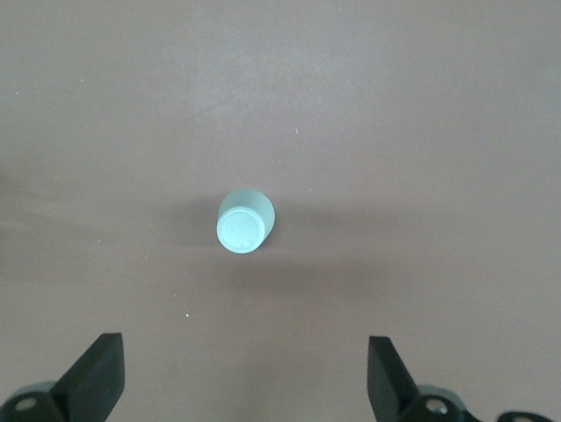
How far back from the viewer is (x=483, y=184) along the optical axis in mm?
555

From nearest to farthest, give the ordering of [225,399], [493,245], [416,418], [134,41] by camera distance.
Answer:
[416,418] → [134,41] → [493,245] → [225,399]

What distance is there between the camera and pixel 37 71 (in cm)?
53.0

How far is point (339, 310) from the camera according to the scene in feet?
1.939

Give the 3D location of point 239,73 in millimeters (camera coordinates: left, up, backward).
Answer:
(54, 177, -529)

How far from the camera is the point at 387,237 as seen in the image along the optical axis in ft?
1.870

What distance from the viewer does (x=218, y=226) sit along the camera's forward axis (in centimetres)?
48.3

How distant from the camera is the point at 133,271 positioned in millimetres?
583

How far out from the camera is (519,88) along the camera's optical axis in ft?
1.739

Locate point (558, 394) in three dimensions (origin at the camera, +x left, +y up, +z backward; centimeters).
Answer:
(-40.4, -26.6, -61.3)

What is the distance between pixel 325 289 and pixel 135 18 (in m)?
0.436

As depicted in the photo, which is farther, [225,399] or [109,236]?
[225,399]

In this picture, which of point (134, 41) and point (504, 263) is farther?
point (504, 263)

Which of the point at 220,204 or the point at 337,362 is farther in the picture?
the point at 337,362

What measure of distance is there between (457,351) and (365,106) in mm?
371

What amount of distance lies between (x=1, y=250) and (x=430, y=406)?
63.8 cm

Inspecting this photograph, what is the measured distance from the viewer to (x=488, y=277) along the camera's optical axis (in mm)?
580

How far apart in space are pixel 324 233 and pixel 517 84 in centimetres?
31.6

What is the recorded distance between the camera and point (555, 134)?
0.541 m

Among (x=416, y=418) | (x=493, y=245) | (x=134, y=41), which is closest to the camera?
(x=416, y=418)

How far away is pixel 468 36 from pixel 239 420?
2.036 ft

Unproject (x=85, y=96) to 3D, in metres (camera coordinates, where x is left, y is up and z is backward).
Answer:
(0.257, 0.151, -0.536)

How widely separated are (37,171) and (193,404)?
39.9 cm
